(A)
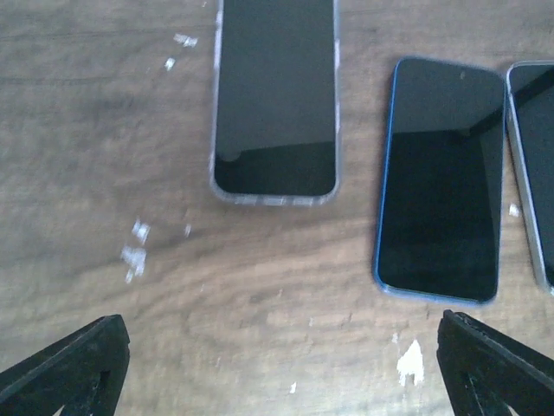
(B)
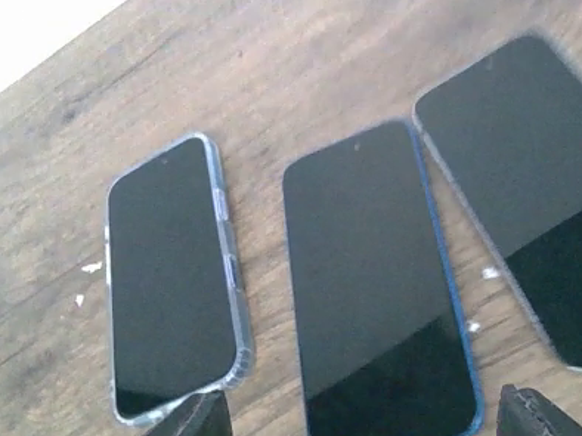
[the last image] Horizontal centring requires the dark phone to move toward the left.
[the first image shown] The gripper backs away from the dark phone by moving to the left.
